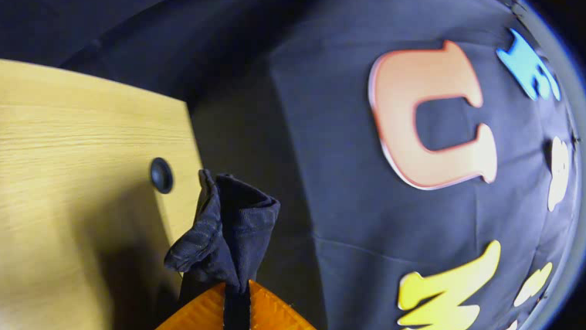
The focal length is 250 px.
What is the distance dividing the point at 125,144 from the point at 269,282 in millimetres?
361

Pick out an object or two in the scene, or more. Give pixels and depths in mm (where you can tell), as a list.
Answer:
- table [5,212]
- cuffs [225,232]
- black cloth wall [245,42]: 372 mm

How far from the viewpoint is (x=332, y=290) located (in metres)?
0.40

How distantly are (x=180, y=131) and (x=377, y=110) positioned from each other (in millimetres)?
330

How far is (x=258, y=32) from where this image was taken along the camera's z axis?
1.200 feet

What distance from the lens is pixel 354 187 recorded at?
0.39 m

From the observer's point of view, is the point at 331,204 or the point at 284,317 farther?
the point at 331,204

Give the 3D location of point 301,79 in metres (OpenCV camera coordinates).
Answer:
(0.018, -0.153, 0.371)

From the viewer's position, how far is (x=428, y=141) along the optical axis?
0.39 metres

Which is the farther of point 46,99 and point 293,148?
point 293,148

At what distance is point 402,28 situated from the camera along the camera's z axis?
0.36m

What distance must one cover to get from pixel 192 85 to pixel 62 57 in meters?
0.30

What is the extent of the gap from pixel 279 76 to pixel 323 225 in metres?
0.28

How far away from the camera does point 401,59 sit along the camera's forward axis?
0.38 meters

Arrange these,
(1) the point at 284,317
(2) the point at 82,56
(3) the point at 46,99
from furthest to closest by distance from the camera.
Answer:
(2) the point at 82,56, (3) the point at 46,99, (1) the point at 284,317

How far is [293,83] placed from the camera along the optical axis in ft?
1.22

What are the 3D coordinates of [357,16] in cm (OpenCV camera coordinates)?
(12.7, -29.3, 35.1)

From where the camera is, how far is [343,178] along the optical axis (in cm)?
38.5
